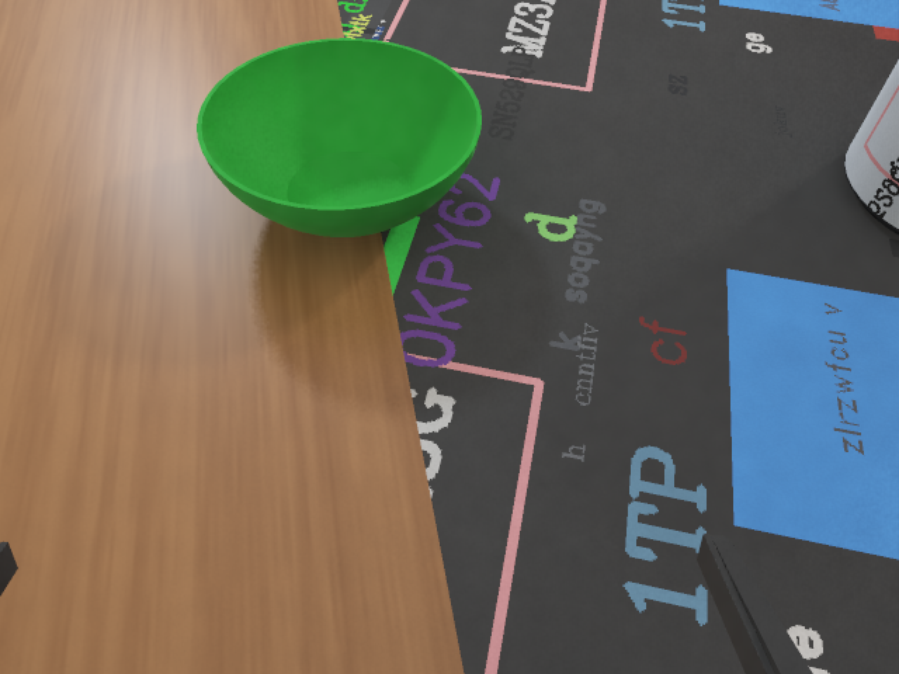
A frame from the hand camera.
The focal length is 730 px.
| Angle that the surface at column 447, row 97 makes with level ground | 67° |
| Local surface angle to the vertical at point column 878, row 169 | 0° |
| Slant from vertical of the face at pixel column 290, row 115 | 41° |
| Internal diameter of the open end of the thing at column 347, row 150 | 9 cm |
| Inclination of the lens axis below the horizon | 52° |
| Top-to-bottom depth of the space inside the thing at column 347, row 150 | 3 cm |
